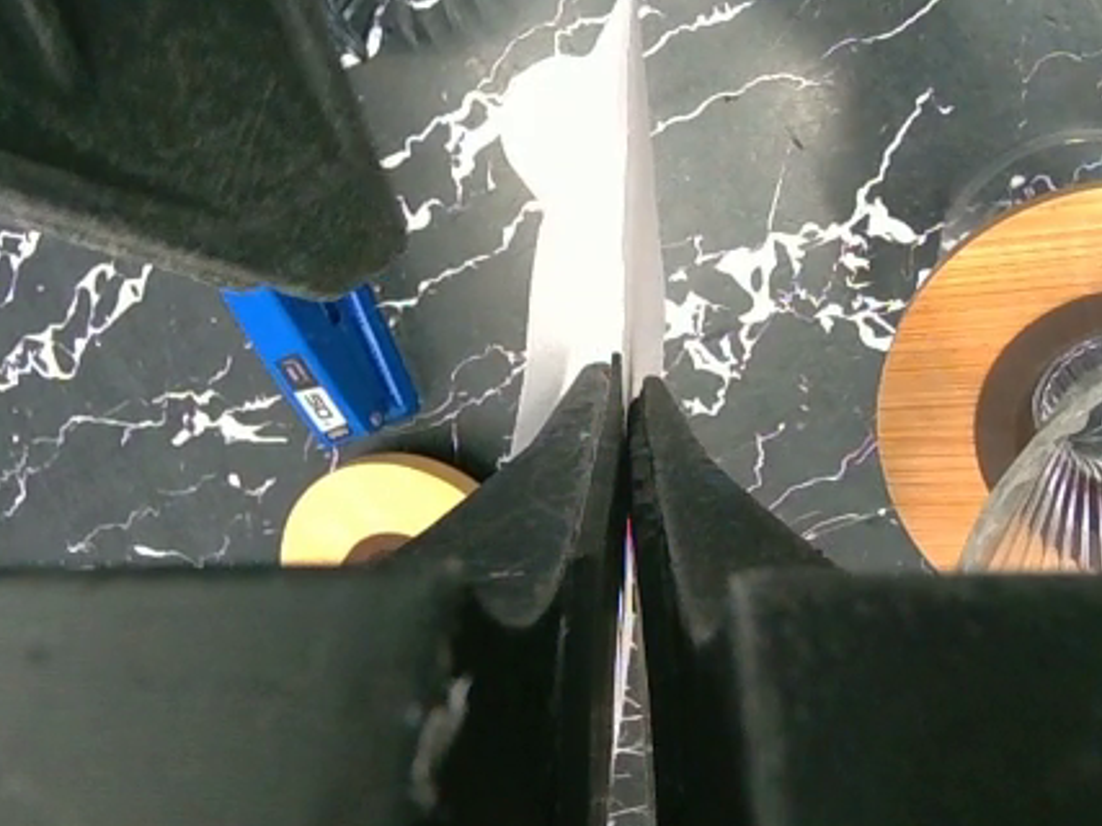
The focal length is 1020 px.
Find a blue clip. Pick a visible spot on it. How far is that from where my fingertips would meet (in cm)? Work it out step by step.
Where the fingertips would meet: pixel (626, 396), depth ≈ 14.9 cm
Blue clip: pixel (334, 362), depth ≈ 39.4 cm
Forward = object depth − fingertip depth = 39.4 − 14.9 = 24.5 cm
Right of the fingertips ≈ -11.7 cm
Down from the fingertips ≈ 1.8 cm
Distance = √(forward² + right² + down²) = √(24.5² + (-11.7)² + 1.8²) = 27.2 cm
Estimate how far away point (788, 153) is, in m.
0.35
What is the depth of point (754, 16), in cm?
34.6
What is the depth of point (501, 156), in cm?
38.6
